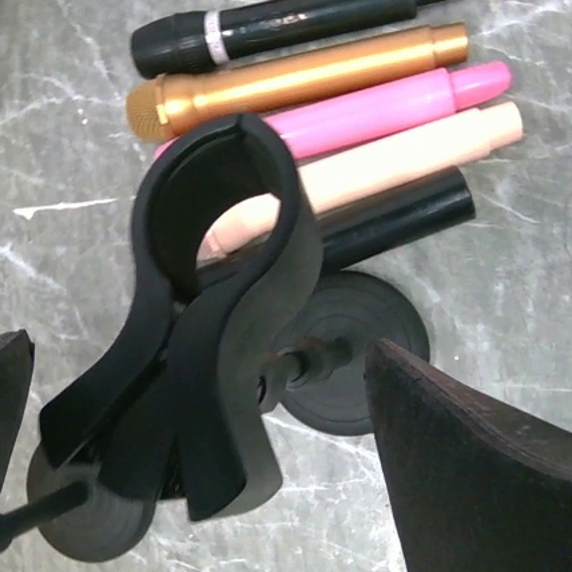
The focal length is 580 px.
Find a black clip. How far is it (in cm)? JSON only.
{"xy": [157, 416], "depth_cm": 13.1}
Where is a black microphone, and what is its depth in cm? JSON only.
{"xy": [185, 44], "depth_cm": 40.9}
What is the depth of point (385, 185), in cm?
36.8
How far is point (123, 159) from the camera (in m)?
0.464
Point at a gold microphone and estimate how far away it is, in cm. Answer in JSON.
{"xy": [177, 102], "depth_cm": 40.3}
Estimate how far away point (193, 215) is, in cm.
16.2
